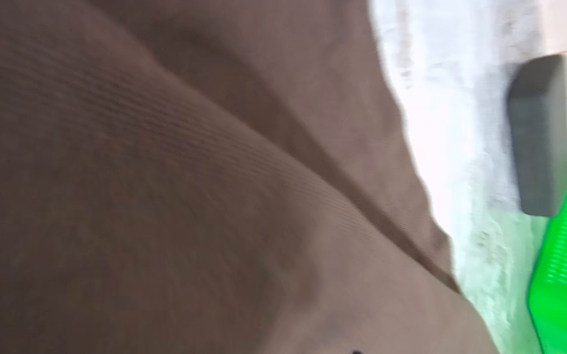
**The spot at pixel [418, 61] is less than 310 millimetres from camera, true? True or false?**
true

**farther from camera: the spot at pixel [536, 168] or the spot at pixel [544, 323]?**
the spot at pixel [544, 323]

**closer to camera: the spot at pixel [561, 108] or the spot at pixel [555, 23]?**
the spot at pixel [561, 108]

**Give me the depth of the spot at pixel [518, 58]. Roughly is fine. Write numbers in words.**
three hundred twenty-eight millimetres

